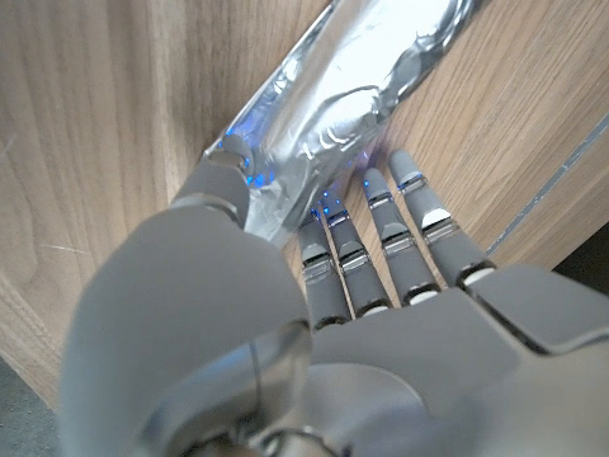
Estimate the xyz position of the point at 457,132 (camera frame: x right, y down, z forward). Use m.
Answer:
(0.112, -0.064, 0.197)

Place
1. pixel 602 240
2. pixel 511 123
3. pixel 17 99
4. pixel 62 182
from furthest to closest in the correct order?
pixel 602 240
pixel 511 123
pixel 62 182
pixel 17 99

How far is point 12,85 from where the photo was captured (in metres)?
0.121

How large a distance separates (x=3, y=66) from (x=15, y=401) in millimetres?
1051

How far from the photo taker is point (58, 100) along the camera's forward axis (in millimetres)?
127

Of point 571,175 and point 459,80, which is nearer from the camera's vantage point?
point 459,80

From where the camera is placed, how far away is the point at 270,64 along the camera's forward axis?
0.448 feet

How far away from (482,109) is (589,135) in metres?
0.157

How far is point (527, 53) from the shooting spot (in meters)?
0.169

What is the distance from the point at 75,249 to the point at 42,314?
6.2 centimetres

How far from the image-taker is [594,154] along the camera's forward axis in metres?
0.268

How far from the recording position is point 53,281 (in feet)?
0.611

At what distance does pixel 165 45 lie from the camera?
123mm

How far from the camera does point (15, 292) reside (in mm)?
185

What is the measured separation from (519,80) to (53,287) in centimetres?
32.5

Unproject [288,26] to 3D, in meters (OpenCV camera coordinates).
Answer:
(-0.006, -0.082, 0.128)

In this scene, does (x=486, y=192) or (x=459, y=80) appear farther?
(x=486, y=192)

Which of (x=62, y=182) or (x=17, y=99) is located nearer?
(x=17, y=99)

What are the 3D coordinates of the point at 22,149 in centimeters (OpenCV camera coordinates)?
(-11.9, -3.1, 13.5)

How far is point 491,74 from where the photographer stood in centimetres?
17.2

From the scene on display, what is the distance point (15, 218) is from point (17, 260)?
29mm

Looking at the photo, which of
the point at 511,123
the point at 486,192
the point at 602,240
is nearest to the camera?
the point at 511,123

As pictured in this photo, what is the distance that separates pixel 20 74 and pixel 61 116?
16mm
